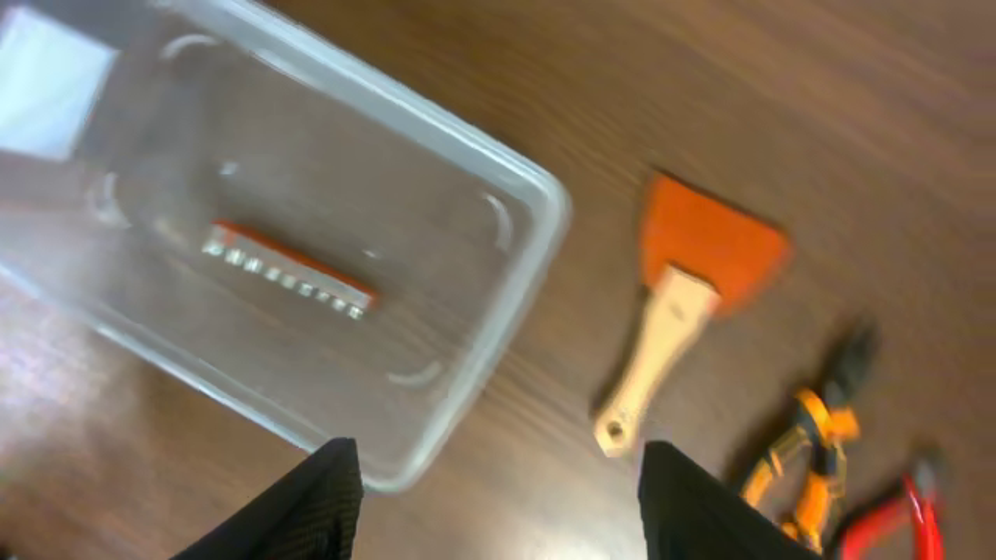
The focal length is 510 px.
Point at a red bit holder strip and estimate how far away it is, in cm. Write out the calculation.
Location: (234, 243)
Opposite edges: (210, 233), (370, 305)
Size in pixels = √((370 - 210)² + (305 - 233)²) = 175 px
True size ≈ 12.6 cm
Depth = focal length · true size / size in pixels = 510 · 12.6 / 175 = 36.7 cm
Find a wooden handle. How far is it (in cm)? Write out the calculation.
Location: (682, 302)
Opposite edges: (599, 444), (696, 278)
Size in pixels = √((696 - 599)² + (444 - 278)²) = 192 px
True size ≈ 12.7 cm
Depth = focal length · true size / size in pixels = 510 · 12.7 / 192 = 33.7 cm
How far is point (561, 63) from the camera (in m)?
0.339
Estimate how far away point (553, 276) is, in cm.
34.9
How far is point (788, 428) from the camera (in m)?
0.334
